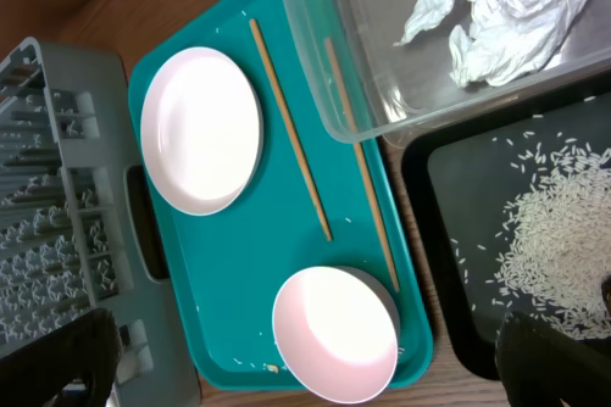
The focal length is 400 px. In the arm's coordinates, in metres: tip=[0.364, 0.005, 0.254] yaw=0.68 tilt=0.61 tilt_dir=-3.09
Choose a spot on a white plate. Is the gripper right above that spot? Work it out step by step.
White plate: at (203, 127)
Where the gripper would land: (467, 206)
Offset right in the picture: about -0.287 m
Offset up in the picture: about 0.070 m
Picture right, in the arm's axes = (cos(yaw), sin(yaw)) = (cos(0.68), sin(0.68)) = (0.778, 0.629)
Picture up, in the arm's axes = (-sin(yaw), cos(yaw)) = (-0.629, 0.778)
Move = offset right * picture right + offset up * picture up = -0.287 * (0.778, 0.629) + 0.070 * (-0.629, 0.778) = (-0.267, -0.126) m
New position = tip + move = (0.364, 0.005) + (-0.267, -0.126) = (0.097, -0.121) m
Distance to move = sqrt((-0.267)^2 + (-0.126)^2) = 0.295 m
Lined up (within 0.02 m)? 0.295 >= 0.02, so no
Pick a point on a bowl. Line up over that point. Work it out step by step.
Bowl: at (335, 317)
Where the gripper would land: (467, 206)
Offset right in the picture: about -0.111 m
Offset up in the picture: about -0.113 m
Picture right, in the arm's axes = (cos(yaw), sin(yaw)) = (cos(0.68), sin(0.68)) = (0.778, 0.629)
Picture up, in the arm's axes = (-sin(yaw), cos(yaw)) = (-0.629, 0.778)
Move = offset right * picture right + offset up * picture up = -0.111 * (0.778, 0.629) + (-0.113) * (-0.629, 0.778) = (-0.015, -0.158) m
New position = tip + move = (0.364, 0.005) + (-0.015, -0.158) = (0.349, -0.153) m
Distance to move = sqrt((-0.015)^2 + (-0.158)^2) = 0.159 m
Lined up already (within 0.02 m)? 0.159 >= 0.02, so no
